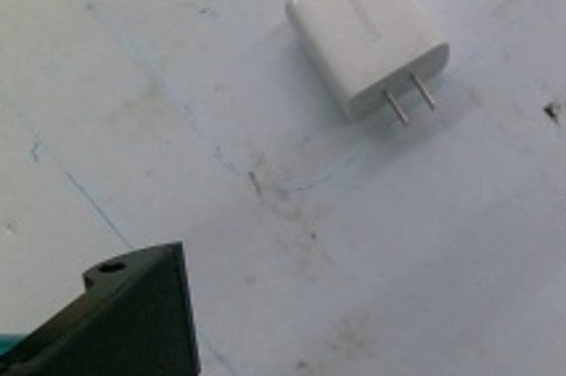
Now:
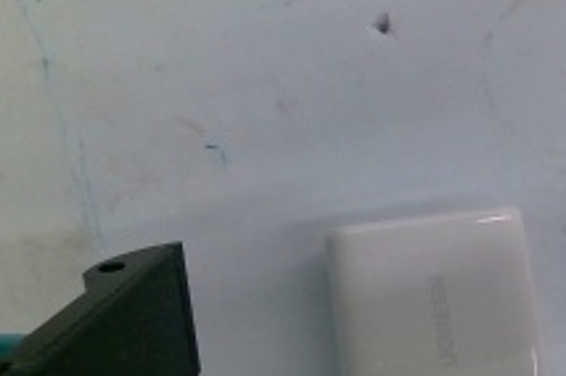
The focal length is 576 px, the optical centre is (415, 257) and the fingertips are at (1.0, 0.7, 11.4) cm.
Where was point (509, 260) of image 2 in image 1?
out of view
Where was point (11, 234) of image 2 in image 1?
[115, 104]
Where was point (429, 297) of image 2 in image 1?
[351, 7]
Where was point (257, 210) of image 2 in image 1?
[245, 33]
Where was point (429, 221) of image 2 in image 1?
out of view
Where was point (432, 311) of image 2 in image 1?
[356, 16]
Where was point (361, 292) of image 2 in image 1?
[315, 24]
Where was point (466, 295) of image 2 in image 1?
out of view
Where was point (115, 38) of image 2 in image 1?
out of view
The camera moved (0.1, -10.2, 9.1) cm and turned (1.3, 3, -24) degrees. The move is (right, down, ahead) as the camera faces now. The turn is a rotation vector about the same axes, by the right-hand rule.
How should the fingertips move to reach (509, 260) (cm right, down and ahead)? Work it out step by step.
Same point in image 1: out of view, so can't triangulate
Estimated depth ≈ 13.1 cm
Right of the camera = (x − centre x) × depth ÷ focal length = (509 − 415) × 13.1 ÷ 576 = 2.1 cm
Down from the camera = (y − centre y) × depth ÷ focal length = (260 − 257) × 13.1 ÷ 576 = 0.1 cm
Offset = (right, down, depth) − fingertips = (2.1, 0.1, 13.1) − (1.0, 0.7, 11.4) = (1.1, -0.6, 1.7) cm
Is that point where the fingertips would close? no
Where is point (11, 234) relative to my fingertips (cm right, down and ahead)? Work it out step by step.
Same point in image 1: (115, 104)
Lens distortion: small
With the camera's turn undone = (115, 104) rotated by (-1.3, -3, 24) degrees = (167, -3)
Disparity in y = -3 − 234 = -237 px
Pixels from centre = -3 − 257 = -260 px
Depth = (focal length × move down − pixels from centre × move ahead) ÷ disparity = (576 × (-10.2) − (-260) × 9.1) ÷ (-237) = (-5875.2 − (-2366)) ÷ (-237) = -3509.2 ÷ (-237) = 14.8 cm
Right of the camera = (x − centre x) × depth ÷ focal length = (11 − 415) × 14.8 ÷ 576 = -10.4 cm
Down from the camera = (y − centre y) × depth ÷ focal length = (234 − 257) × 14.8 ÷ 576 = -0.6 cm
Offset = (right, down, depth) − fingertips = (-10.4, -0.6, 14.8) − (1.0, 0.7, 11.4) = (-11.4, -1.3, 3.4) cm
Is that point where the fingertips would close? no
